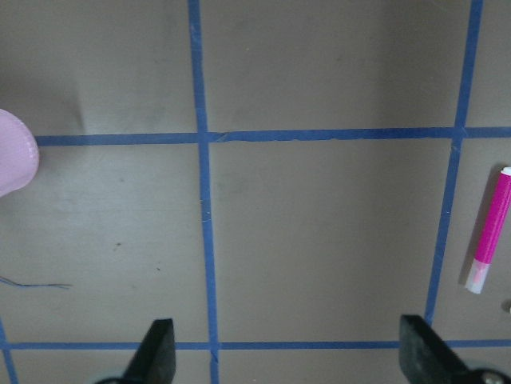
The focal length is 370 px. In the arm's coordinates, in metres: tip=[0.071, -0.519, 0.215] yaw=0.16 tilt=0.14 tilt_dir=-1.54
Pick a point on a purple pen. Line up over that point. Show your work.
Purple pen: pixel (489, 239)
Where the gripper would land: (272, 197)
Error right in the picture ≈ 0.213 m
Error up in the picture ≈ -0.047 m
Picture right, in the arm's axes = (cos(yaw), sin(yaw)) = (cos(0.16), sin(0.16)) = (0.987, 0.159)
Picture up, in the arm's axes = (-sin(yaw), cos(yaw)) = (-0.159, 0.987)
Move = error right × picture right + error up × picture up = 0.213 × (0.987, 0.159) + (-0.047) × (-0.159, 0.987) = (0.218, -0.013) m
Goal = tip + move = (0.071, -0.519) + (0.218, -0.013) = (0.289, -0.532) m
Length of the move = √(0.218² + (-0.013)²) = 0.218 m
Lined up before the move (within 0.02 m)? 0.218 ≥ 0.02, so no
